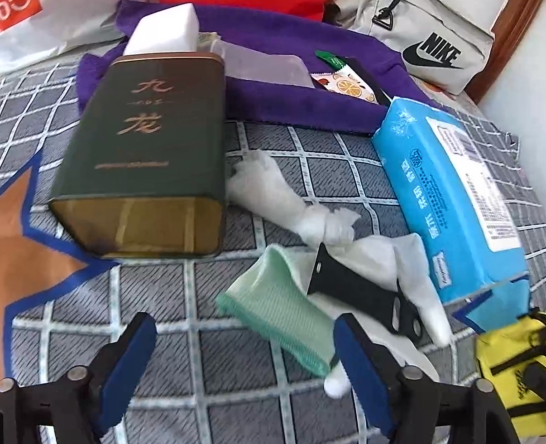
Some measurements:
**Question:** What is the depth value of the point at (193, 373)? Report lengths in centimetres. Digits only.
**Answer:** 11.8

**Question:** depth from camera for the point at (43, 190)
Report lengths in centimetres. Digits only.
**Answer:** 14.3

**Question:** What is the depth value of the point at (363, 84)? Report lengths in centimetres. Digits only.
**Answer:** 27.4

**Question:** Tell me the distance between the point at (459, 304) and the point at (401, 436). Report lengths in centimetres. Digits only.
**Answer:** 17.8

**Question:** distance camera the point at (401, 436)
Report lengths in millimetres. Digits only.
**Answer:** 46

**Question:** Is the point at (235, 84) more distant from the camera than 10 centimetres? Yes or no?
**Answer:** Yes.

